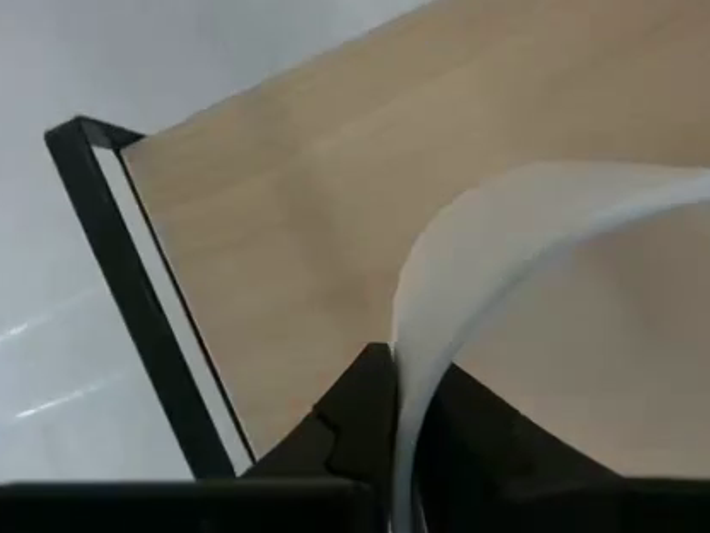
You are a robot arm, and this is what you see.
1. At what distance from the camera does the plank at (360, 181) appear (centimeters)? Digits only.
16.5
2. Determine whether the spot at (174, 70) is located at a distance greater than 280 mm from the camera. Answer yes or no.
Yes.
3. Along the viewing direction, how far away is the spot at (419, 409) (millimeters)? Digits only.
77
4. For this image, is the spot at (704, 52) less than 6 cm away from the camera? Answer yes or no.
No.
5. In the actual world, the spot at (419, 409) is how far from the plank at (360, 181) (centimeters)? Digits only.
9.9
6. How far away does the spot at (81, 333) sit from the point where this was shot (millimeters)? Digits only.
377
